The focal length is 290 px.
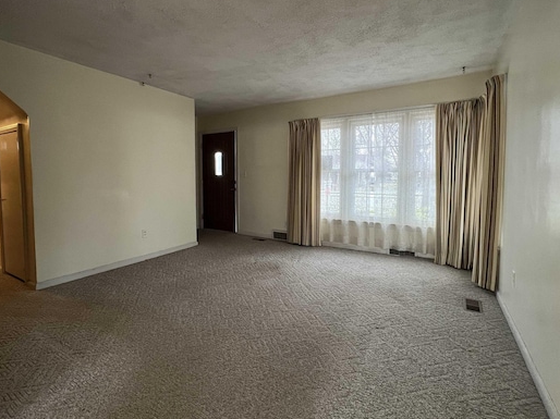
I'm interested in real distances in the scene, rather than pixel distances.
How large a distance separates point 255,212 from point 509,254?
4.16 metres

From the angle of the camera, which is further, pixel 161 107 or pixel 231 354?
pixel 161 107

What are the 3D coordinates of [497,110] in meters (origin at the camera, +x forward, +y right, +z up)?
(2.88, 2.15, 0.99)

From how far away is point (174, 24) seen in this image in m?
2.41

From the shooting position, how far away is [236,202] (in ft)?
20.2

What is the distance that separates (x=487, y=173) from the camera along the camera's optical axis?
3081mm

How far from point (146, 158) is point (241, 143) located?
2163 mm

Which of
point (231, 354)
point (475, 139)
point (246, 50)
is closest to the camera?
point (231, 354)

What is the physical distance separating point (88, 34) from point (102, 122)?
126 cm

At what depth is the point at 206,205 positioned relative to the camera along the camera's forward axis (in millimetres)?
6669

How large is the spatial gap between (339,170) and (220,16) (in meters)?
3.12

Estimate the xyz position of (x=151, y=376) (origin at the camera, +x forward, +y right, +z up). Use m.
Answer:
(1.84, -0.80, -1.03)

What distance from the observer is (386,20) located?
242cm

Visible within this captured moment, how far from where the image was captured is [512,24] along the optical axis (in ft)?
8.10

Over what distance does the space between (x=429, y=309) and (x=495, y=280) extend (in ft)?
2.95

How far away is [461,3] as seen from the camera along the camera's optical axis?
221cm

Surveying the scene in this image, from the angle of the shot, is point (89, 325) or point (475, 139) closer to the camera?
point (89, 325)

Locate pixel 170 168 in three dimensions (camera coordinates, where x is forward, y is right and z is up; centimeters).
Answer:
(459, -177, 68)

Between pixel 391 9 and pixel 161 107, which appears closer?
pixel 391 9

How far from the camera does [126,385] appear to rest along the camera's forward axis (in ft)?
5.76

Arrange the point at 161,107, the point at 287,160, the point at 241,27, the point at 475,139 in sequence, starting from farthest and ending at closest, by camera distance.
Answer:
the point at 287,160, the point at 161,107, the point at 475,139, the point at 241,27

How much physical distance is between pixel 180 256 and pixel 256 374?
297 centimetres

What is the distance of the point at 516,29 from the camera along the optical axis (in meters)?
2.33
